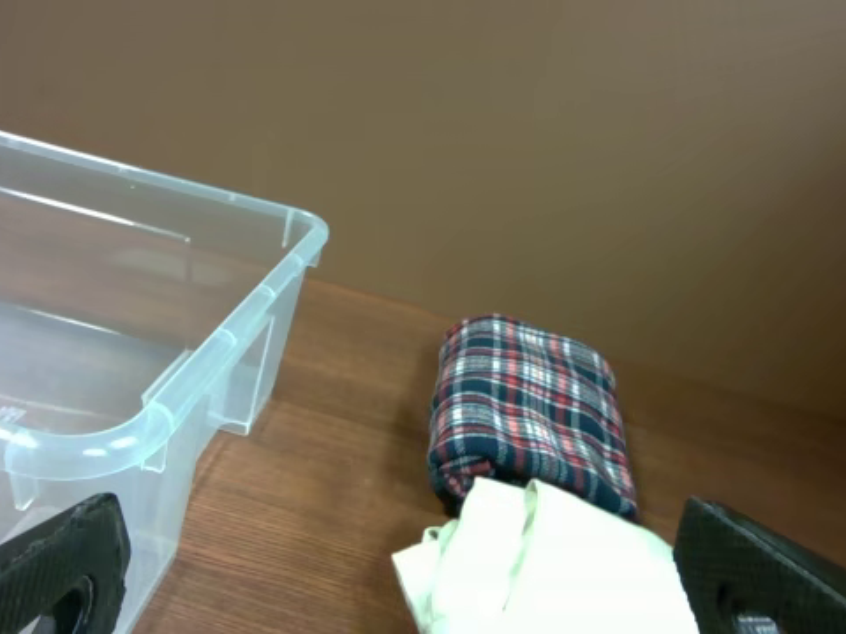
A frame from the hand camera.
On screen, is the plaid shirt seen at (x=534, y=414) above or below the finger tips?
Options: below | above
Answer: above
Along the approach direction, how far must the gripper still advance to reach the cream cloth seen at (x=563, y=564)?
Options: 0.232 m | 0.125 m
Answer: 0.125 m
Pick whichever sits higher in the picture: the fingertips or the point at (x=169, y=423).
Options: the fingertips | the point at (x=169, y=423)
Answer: the point at (x=169, y=423)
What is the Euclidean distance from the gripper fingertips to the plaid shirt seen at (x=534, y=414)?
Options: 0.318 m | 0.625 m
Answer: 0.318 m
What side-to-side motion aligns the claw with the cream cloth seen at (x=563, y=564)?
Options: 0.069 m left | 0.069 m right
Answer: 0.069 m right
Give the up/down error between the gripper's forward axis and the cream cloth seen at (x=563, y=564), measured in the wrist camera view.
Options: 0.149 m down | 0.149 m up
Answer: 0.149 m down
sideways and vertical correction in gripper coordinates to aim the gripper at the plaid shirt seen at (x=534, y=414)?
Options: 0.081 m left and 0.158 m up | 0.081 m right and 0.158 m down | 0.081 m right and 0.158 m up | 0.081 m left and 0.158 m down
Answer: 0.081 m right and 0.158 m down
